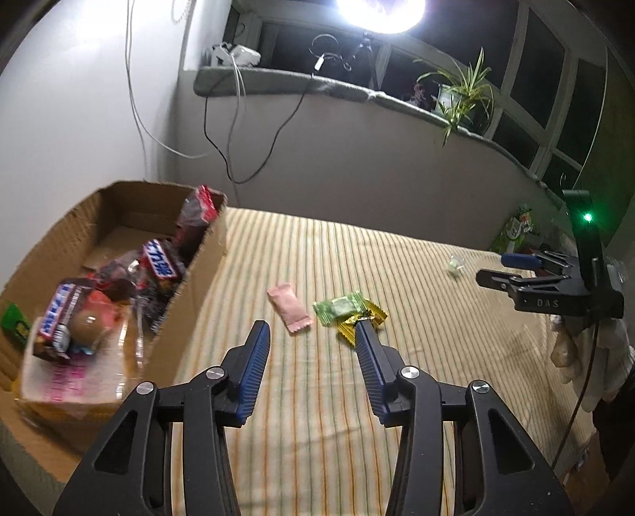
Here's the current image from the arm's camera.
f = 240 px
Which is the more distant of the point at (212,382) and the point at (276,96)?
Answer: The point at (276,96)
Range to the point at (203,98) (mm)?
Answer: 441 millimeters
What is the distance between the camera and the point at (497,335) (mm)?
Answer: 238 millimeters
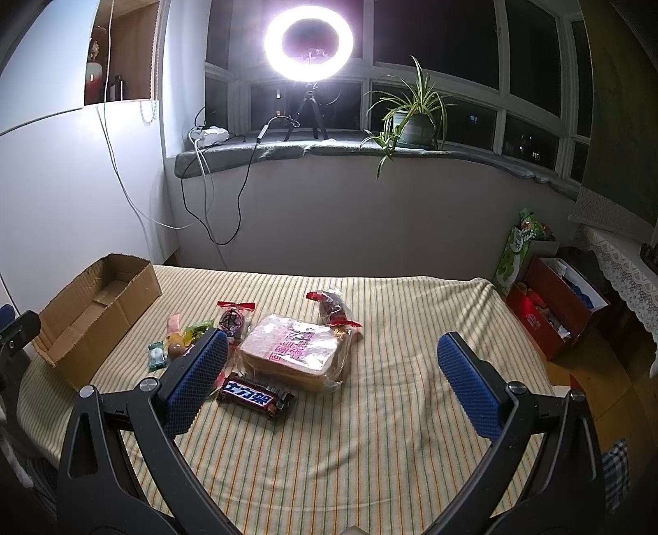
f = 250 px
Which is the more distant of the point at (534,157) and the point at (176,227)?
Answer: The point at (534,157)
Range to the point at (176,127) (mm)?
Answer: 660 millimeters
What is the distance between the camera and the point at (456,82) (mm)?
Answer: 1086 millimeters
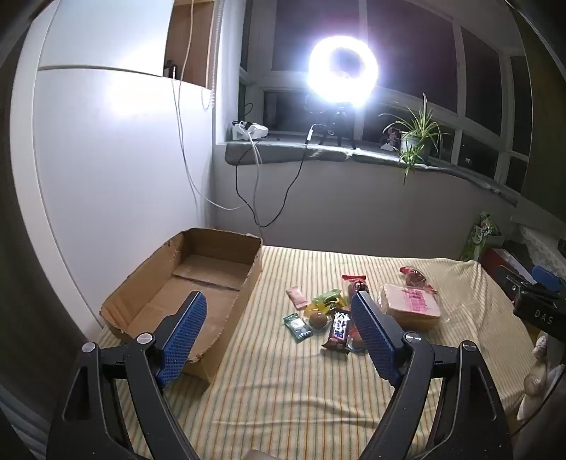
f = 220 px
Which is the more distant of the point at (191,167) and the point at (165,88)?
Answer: The point at (191,167)
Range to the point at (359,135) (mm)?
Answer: 1315 millimeters
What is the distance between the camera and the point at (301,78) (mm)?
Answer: 1163 millimeters
